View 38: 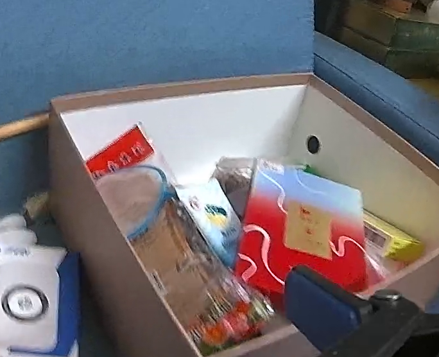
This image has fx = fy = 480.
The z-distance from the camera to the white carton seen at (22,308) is 288 mm.
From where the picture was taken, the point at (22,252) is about 328 mm away.
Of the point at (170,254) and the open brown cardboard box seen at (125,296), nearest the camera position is the open brown cardboard box seen at (125,296).
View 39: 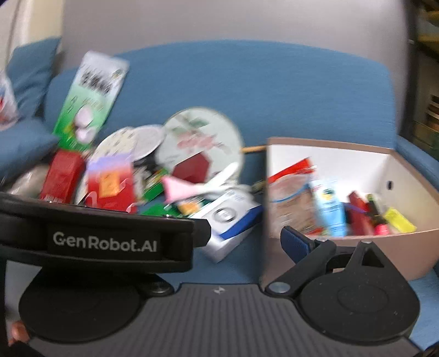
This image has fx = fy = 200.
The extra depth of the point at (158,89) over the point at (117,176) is 66 mm.
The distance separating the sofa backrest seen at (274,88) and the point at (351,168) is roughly 231 mm.
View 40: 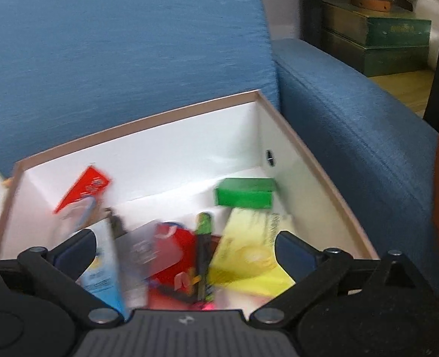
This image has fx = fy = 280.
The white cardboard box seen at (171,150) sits 320 mm from the camera.
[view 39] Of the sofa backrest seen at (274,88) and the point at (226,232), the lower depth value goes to the point at (226,232).
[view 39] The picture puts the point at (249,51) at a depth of 371 mm.
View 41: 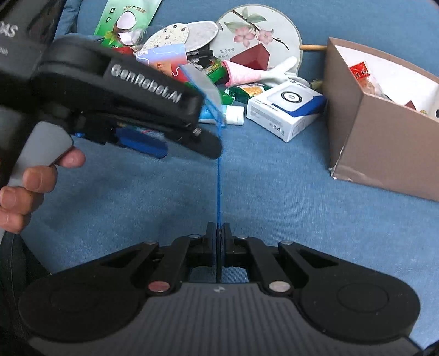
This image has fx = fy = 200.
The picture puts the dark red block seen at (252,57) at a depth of 307 mm.
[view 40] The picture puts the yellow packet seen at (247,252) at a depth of 219 mm.
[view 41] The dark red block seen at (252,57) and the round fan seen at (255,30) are 78 mm apart.
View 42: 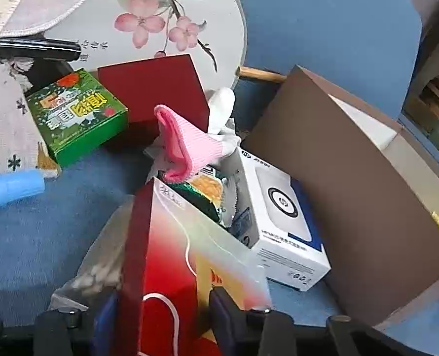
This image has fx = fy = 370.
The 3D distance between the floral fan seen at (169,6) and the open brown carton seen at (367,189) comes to 225 mm.
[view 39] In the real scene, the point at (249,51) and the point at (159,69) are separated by 215 mm, point to point.
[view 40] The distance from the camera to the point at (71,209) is 293 mm.
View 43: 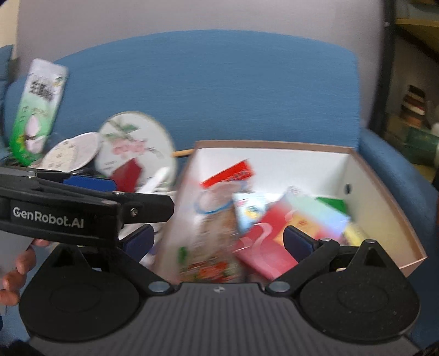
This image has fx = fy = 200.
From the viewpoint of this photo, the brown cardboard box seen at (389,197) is 214 mm away.
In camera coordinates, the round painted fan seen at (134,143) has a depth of 392 mm.
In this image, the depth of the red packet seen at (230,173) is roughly 368 mm.
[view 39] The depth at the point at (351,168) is 364 mm.
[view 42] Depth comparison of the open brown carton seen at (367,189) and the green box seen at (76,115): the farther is the open brown carton.
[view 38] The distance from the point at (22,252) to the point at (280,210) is 194 mm.
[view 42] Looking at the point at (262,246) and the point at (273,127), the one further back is the point at (273,127).
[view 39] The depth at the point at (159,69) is 420 mm.
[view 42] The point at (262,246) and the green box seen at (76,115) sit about 149 mm from each other.
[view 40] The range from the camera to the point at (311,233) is 245 mm.
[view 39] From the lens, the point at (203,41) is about 392 mm away.
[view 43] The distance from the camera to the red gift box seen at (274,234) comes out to 226 mm.
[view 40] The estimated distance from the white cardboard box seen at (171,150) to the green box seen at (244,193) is 96 mm.
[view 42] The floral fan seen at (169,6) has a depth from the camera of 290 mm.
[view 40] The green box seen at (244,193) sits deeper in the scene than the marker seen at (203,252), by 75 mm.
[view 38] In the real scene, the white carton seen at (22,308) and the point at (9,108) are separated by 171 mm, point to point.
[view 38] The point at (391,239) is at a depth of 391 mm.
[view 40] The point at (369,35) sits 335 mm from the camera.
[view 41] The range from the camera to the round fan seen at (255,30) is 312 mm.
